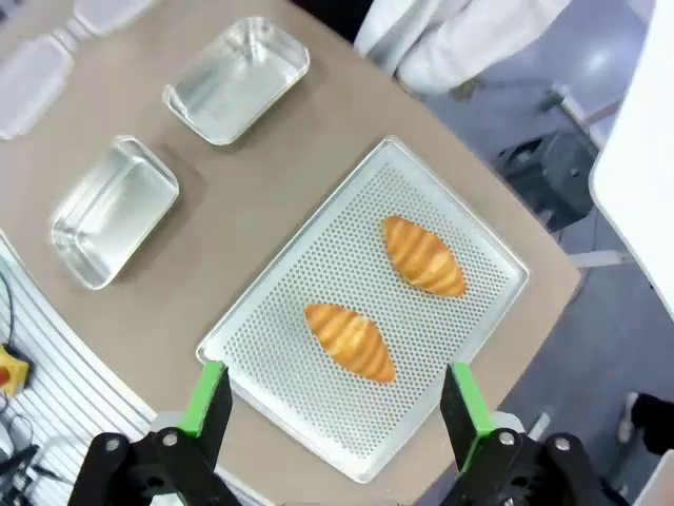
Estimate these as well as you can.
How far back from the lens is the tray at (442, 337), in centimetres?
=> 53 centimetres
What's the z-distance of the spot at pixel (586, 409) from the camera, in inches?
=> 60 inches
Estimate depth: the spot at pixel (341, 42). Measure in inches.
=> 21 inches
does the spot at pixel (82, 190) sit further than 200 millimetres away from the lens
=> Yes
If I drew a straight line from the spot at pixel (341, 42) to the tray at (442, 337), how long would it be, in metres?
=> 0.47 metres
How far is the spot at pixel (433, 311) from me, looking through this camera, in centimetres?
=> 53 centimetres
